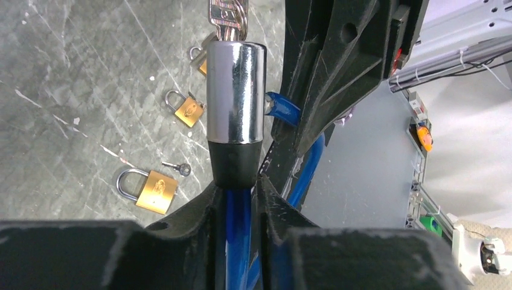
1. What's the distance between the gripper's fingertips and the small key near (183, 168)? Answer in cm. Format: JSON
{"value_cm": 24.8}
2. How far do the arm's fingertips sit from the silver key near (232, 32)? Answer in cm. Format: JSON
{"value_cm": 7.6}
3. my fingertips and the brass padlock near (189, 112): how far apart? Answer in cm. Format: JSON
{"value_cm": 26.1}
